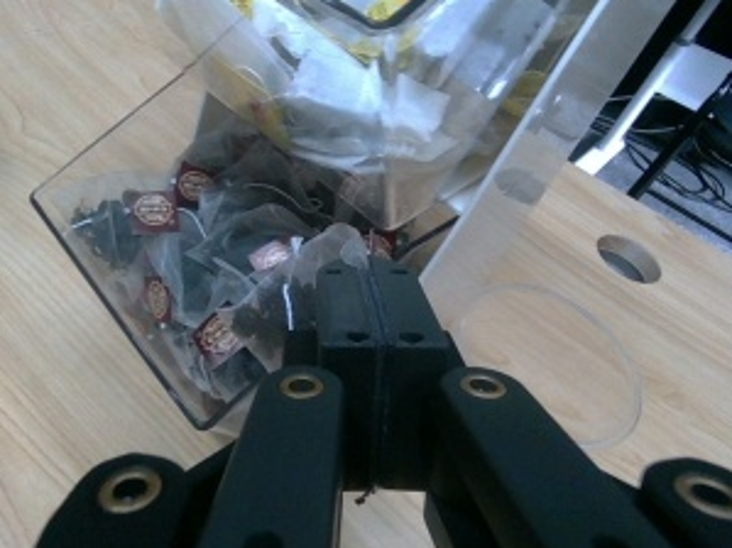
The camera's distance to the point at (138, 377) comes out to 24.6 centimeters.
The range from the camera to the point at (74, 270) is 27.8 centimeters.
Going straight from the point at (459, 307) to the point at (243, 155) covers 15.8 centimeters.
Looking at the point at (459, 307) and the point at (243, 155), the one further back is the point at (459, 307).
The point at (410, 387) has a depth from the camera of 8.4 centimeters.
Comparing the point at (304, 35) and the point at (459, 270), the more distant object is the point at (459, 270).
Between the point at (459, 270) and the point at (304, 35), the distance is 12.5 centimeters.
